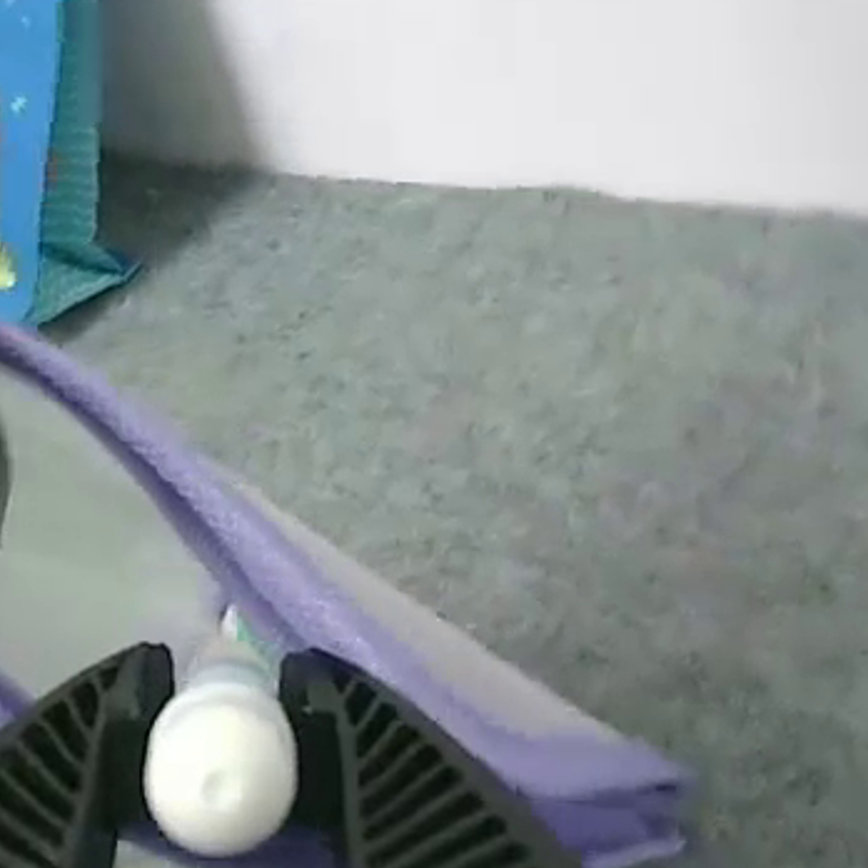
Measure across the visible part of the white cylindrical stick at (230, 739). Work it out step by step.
Physical size ≈ 1.5 cm
Opposite edges: (170, 704), (298, 780)
Apparent size = √((298 - 170)² + (780 - 704)²) = 149 px
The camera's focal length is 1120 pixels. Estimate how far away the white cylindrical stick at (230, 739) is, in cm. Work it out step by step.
Depth = focal length · physical size / apparent size = 1120 · 1.5 / 149 = 11.3 cm
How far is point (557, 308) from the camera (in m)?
0.45
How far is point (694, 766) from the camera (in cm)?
29.6
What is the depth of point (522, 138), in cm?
50.1
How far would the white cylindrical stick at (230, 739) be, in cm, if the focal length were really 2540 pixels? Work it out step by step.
Depth = focal length · physical size / apparent size = 2540 · 1.5 / 149 = 25.6 cm
